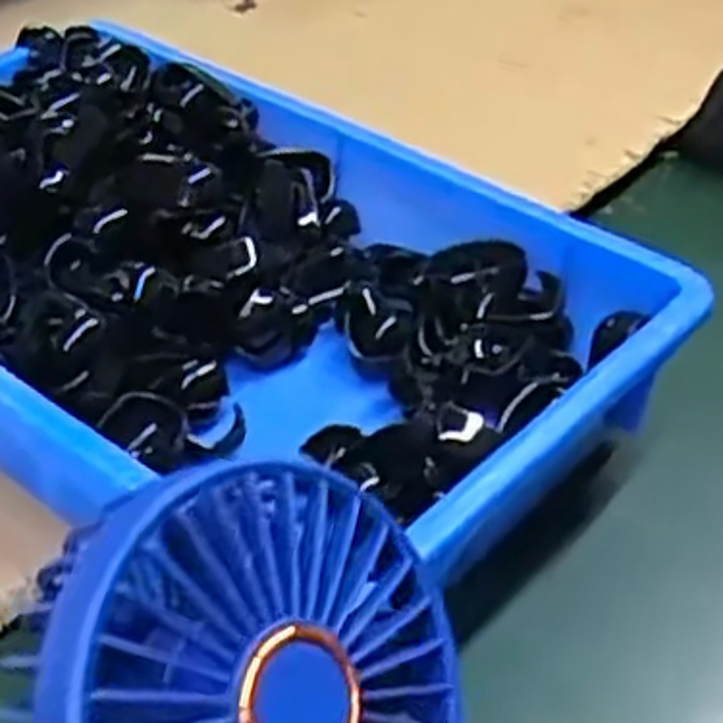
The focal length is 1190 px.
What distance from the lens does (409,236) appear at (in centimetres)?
55.8

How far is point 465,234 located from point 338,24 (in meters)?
0.349

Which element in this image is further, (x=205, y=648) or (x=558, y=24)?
(x=558, y=24)

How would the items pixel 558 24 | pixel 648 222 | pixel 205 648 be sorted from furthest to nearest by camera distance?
pixel 558 24 > pixel 648 222 > pixel 205 648

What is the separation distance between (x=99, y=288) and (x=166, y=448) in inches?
3.55

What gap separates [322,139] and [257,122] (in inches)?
1.45

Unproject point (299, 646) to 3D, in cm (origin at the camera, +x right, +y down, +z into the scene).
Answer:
(-1.2, 5.1, 21.9)

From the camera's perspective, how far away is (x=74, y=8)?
0.801 metres

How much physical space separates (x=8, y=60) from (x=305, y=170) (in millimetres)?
173

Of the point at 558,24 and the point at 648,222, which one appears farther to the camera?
the point at 558,24

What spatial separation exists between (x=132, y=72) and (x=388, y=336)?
196 mm

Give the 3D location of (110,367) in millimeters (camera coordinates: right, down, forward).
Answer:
(-100, 2, 468)

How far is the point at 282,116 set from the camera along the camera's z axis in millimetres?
569

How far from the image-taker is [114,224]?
505mm

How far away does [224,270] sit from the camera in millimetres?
489

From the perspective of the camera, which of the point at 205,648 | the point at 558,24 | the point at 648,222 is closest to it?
the point at 205,648

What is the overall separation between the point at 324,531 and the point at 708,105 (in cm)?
55.0

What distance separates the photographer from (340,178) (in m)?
0.563

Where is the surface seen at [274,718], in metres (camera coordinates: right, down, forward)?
(-0.016, 0.063, 0.215)

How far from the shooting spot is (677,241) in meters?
0.672

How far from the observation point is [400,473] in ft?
1.398

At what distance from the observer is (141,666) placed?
224 mm
